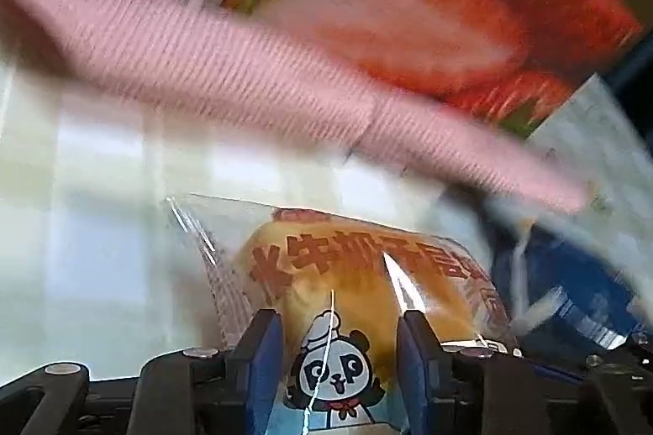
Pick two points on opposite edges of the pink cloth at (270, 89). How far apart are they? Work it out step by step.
Real span: about 4.3 cm
Opposite edges: (258, 127), (288, 39)
Apparent span = sqrt((288 - 258)^2 + (127 - 39)^2) = 93 px
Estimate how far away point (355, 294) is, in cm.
14.5
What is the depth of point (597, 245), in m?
0.419
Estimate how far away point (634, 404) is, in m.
0.081
